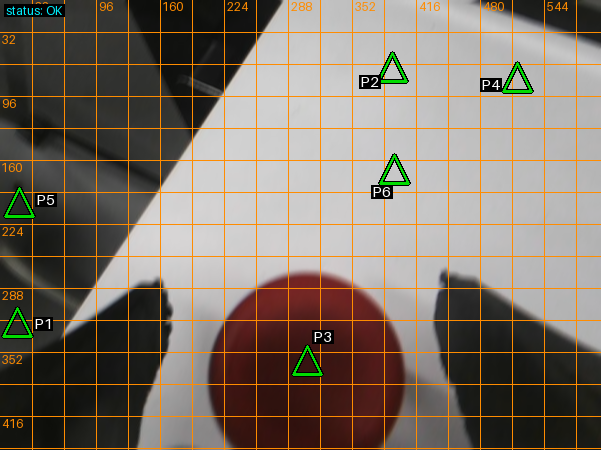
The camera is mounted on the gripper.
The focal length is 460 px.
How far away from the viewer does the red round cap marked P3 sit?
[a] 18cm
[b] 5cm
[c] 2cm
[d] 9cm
d

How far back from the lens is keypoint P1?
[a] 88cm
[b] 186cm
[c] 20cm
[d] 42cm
a

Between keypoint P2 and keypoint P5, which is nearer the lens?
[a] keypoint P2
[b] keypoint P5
a

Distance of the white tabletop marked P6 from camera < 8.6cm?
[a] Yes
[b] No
b

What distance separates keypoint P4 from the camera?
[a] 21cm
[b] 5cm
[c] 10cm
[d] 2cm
a

